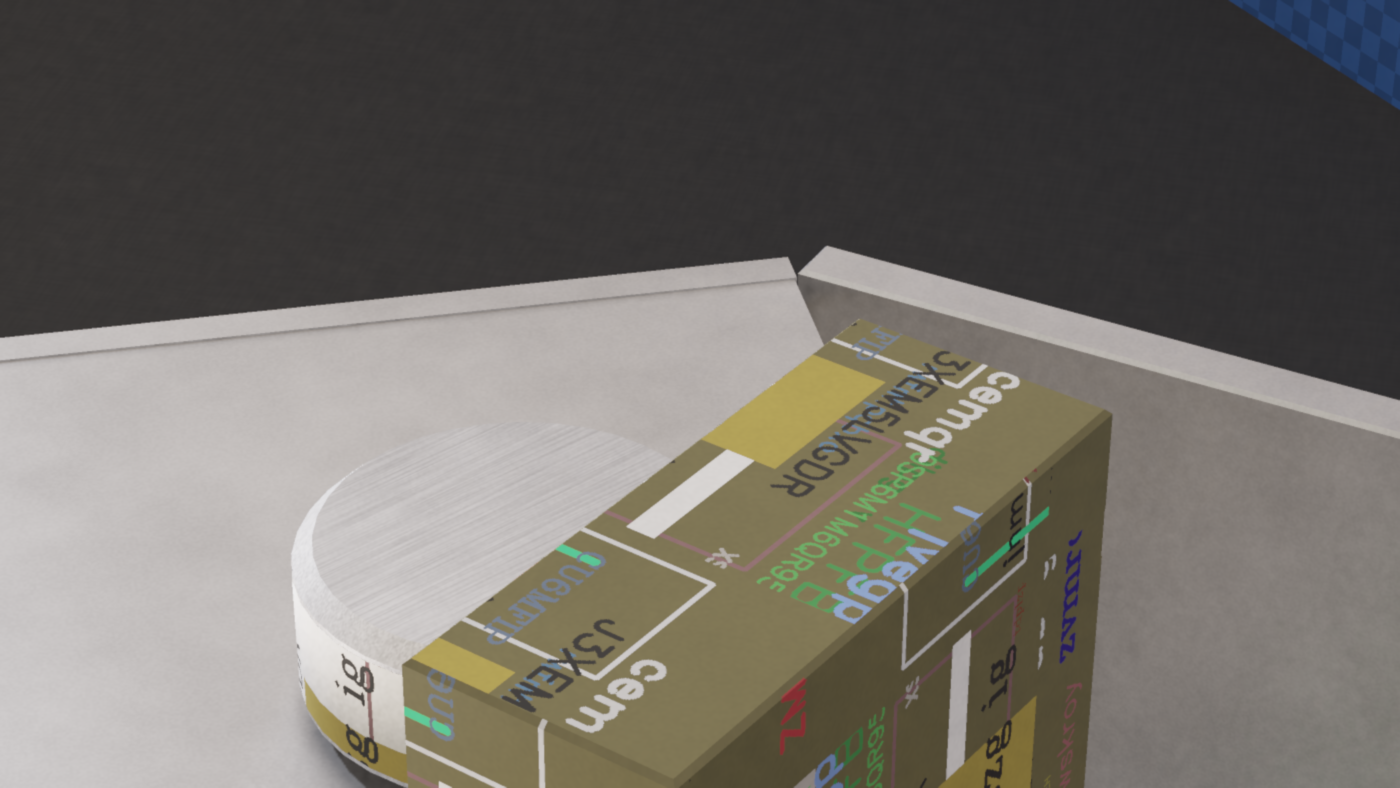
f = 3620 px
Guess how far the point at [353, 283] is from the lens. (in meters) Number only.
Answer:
3.74
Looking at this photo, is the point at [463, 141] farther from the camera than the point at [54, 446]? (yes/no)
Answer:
Yes
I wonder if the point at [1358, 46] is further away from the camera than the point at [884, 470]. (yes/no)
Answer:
Yes
